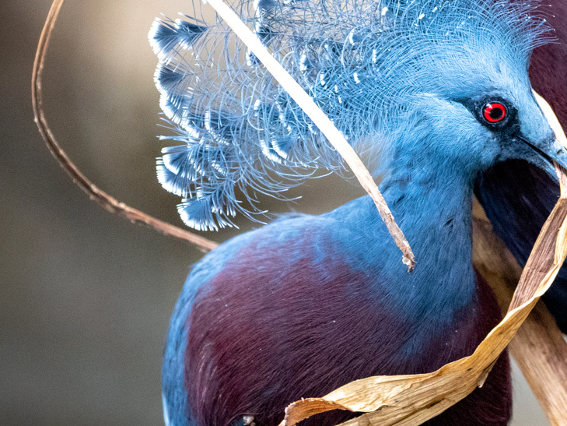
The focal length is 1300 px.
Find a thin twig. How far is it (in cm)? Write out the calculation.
Position in the image: (253, 46)
Edges: (49, 19), (411, 251)
Span in pixels = sqrt((411 - 49)^2 + (251 - 19)^2) = 430 px
Actual span ≈ 18.0 cm
Distance = focal length * actual span / span in pixels = 1300 * 18.0 / 430 = 54.4 cm
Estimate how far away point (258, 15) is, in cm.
56.4
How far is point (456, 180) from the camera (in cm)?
57.6
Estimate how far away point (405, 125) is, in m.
0.564
